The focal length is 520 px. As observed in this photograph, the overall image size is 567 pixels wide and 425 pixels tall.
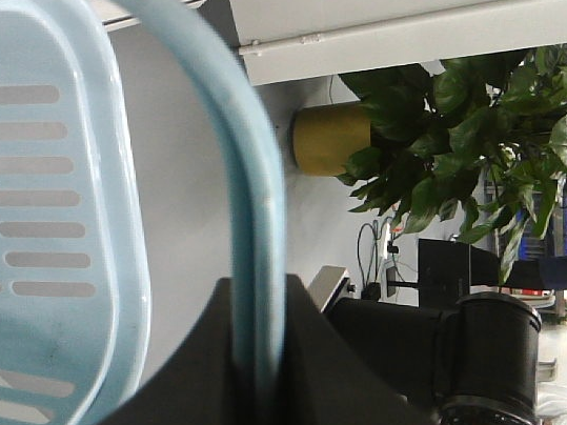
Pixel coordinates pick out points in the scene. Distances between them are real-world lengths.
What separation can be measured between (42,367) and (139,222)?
0.284ft

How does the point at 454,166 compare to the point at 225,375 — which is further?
the point at 454,166

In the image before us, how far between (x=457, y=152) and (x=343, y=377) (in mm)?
1302

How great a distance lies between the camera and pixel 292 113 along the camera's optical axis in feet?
5.47

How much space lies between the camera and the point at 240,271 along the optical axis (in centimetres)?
9.0

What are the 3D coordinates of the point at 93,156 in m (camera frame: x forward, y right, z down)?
(0.235, -0.088, -0.026)

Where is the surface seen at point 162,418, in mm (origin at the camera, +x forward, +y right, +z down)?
(64, -15, 25)

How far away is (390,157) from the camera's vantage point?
1498 millimetres

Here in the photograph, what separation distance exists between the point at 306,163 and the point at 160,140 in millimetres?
629

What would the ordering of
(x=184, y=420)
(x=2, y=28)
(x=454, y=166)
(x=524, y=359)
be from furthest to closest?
(x=454, y=166) > (x=524, y=359) > (x=2, y=28) > (x=184, y=420)

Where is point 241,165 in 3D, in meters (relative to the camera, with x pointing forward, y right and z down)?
(0.081, -0.007, -0.007)

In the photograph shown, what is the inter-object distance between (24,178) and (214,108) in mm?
191

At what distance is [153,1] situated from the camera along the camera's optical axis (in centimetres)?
7.8

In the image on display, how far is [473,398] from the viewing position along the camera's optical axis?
35.4cm

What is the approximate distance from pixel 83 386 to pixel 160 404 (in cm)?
20.7

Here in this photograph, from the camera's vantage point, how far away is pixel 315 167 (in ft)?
5.50

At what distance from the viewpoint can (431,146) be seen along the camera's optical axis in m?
1.32

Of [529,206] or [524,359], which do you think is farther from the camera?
[529,206]

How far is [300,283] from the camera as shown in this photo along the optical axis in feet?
0.35

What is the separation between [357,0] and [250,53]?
0.28 metres

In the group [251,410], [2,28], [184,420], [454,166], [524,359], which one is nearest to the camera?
[184,420]

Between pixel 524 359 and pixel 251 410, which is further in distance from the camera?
pixel 524 359

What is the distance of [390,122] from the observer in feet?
4.64
